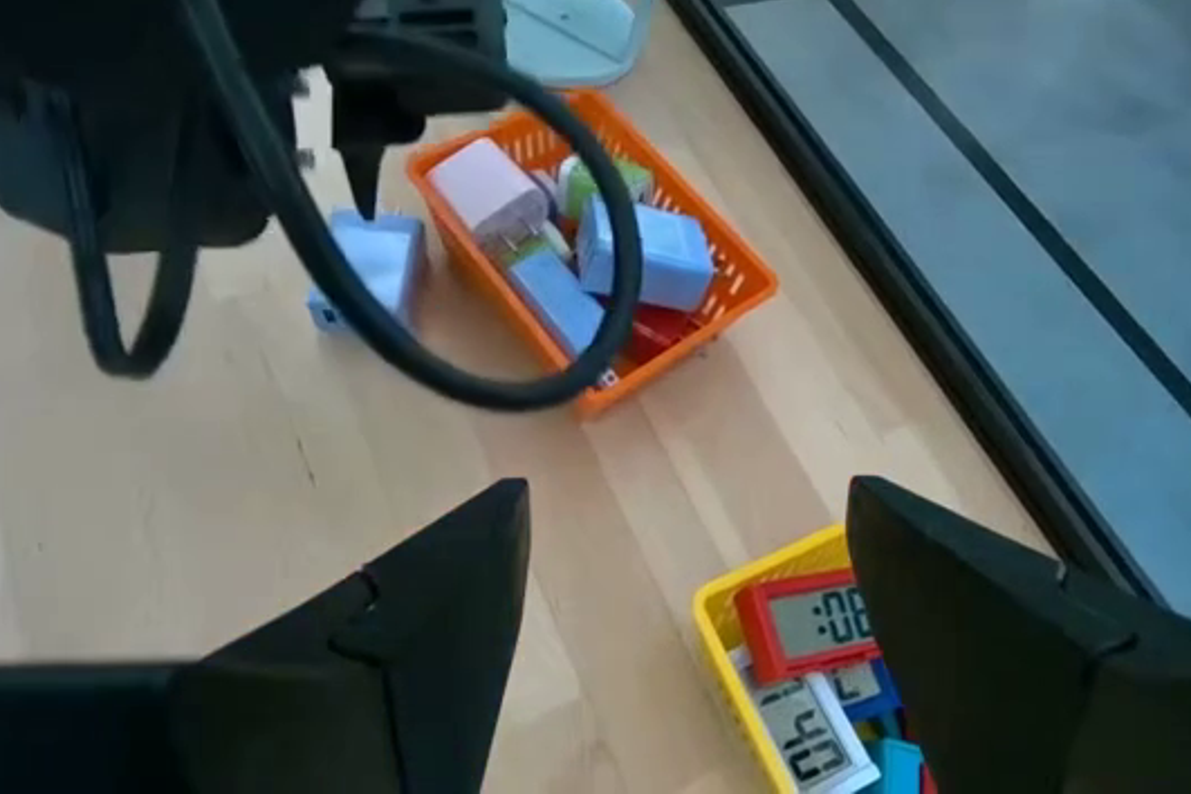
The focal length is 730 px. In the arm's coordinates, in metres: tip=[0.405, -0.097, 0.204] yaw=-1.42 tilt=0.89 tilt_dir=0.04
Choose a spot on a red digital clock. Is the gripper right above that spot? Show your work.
Red digital clock: at (804, 613)
Spot straight below the gripper: (581, 694)
Offset right in the picture ≈ 0.079 m
Offset up in the picture ≈ 0.024 m
Picture right, in the arm's axes = (cos(yaw), sin(yaw)) = (cos(-1.42), sin(-1.42)) = (0.150, -0.989)
Picture up, in the arm's axes = (-sin(yaw), cos(yaw)) = (0.989, 0.150)
Move = offset right · picture right + offset up · picture up = 0.079 · (0.150, -0.989) + 0.024 · (0.989, 0.150) = (0.036, -0.075) m
New position = tip + move = (0.405, -0.097) + (0.036, -0.075) = (0.441, -0.172) m
Length of the move = √(0.036² + (-0.075)²) = 0.083 m
Lined up (within 0.02 m)? 0.083 ≥ 0.02, so no
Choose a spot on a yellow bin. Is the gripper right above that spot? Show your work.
Yellow bin: at (815, 555)
Spot straight below the gripper: (581, 694)
Offset right in the picture ≈ 0.087 m
Offset up in the picture ≈ 0.047 m
Picture right, in the arm's axes = (cos(yaw), sin(yaw)) = (cos(-1.42), sin(-1.42)) = (0.150, -0.989)
Picture up, in the arm's axes = (-sin(yaw), cos(yaw)) = (0.989, 0.150)
Move = offset right · picture right + offset up · picture up = 0.087 · (0.150, -0.989) + 0.047 · (0.989, 0.150) = (0.060, -0.079) m
New position = tip + move = (0.405, -0.097) + (0.060, -0.079) = (0.465, -0.176) m
Length of the move = √(0.060² + (-0.079)²) = 0.099 m
Lined up (within 0.02 m)? 0.099 ≥ 0.02, so no
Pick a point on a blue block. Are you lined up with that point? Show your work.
Blue block: at (674, 236)
Spot straight below the gripper: (581, 694)
Offset right in the picture ≈ 0.029 m
Offset up in the picture ≈ 0.187 m
Picture right, in the arm's axes = (cos(yaw), sin(yaw)) = (cos(-1.42), sin(-1.42)) = (0.150, -0.989)
Picture up, in the arm's axes = (-sin(yaw), cos(yaw)) = (0.989, 0.150)
Move = offset right · picture right + offset up · picture up = 0.029 · (0.150, -0.989) + 0.187 · (0.989, 0.150) = (0.189, -0.001) m
New position = tip + move = (0.405, -0.097) + (0.189, -0.001) = (0.594, -0.098) m
Length of the move = √(0.189² + (-0.001)²) = 0.189 m
Lined up (within 0.02 m)? 0.189 ≥ 0.02, so no
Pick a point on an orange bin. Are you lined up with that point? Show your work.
Orange bin: at (745, 281)
Spot straight below the gripper: (581, 694)
Offset right in the picture ≈ 0.068 m
Offset up in the picture ≈ 0.179 m
Picture right, in the arm's axes = (cos(yaw), sin(yaw)) = (cos(-1.42), sin(-1.42)) = (0.150, -0.989)
Picture up, in the arm's axes = (-sin(yaw), cos(yaw)) = (0.989, 0.150)
Move = offset right · picture right + offset up · picture up = 0.068 · (0.150, -0.989) + 0.179 · (0.989, 0.150) = (0.187, -0.040) m
New position = tip + move = (0.405, -0.097) + (0.187, -0.040) = (0.592, -0.137) m
Length of the move = √(0.187² + (-0.040)²) = 0.191 m
Lined up (within 0.02 m)? 0.191 ≥ 0.02, so no
